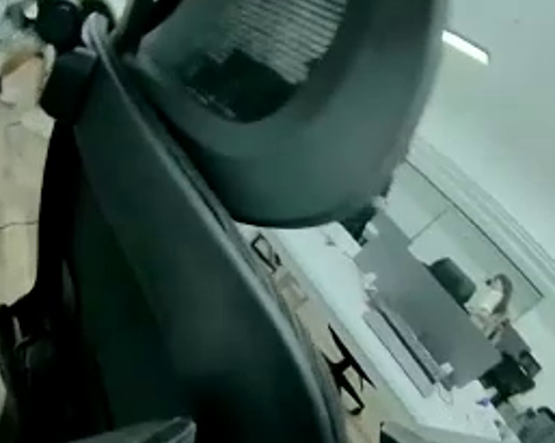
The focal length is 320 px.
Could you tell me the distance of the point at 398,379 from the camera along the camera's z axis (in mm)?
872

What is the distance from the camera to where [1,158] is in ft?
5.096

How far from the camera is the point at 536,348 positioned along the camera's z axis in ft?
10.524

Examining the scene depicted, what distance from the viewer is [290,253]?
1158 millimetres

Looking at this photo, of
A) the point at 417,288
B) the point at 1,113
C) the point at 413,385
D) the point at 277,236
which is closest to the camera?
the point at 413,385

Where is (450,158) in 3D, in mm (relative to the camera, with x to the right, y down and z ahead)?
(2327, -884, 4128)

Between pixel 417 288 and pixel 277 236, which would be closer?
pixel 277 236

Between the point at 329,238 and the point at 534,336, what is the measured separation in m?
3.568

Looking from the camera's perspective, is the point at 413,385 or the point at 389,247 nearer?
the point at 413,385

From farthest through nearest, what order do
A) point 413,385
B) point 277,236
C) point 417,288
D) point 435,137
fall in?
1. point 435,137
2. point 417,288
3. point 277,236
4. point 413,385

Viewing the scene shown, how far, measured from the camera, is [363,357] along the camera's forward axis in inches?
36.37

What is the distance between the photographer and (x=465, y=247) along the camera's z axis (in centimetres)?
418.7

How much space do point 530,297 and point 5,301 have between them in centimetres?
504.5

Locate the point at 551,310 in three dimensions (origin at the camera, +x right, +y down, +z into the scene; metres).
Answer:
(3.391, 1.006, 3.221)

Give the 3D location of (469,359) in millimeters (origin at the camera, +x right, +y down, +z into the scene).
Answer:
(867, 603, 1254)

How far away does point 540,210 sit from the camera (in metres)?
3.387

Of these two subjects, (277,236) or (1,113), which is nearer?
(277,236)

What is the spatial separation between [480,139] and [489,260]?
1.635 metres

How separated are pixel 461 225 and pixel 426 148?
3.935 feet

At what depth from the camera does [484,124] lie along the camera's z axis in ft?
12.948

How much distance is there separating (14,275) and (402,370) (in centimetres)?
151.9

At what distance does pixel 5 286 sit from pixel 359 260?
159.3 cm

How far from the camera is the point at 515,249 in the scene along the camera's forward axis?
11.408 feet
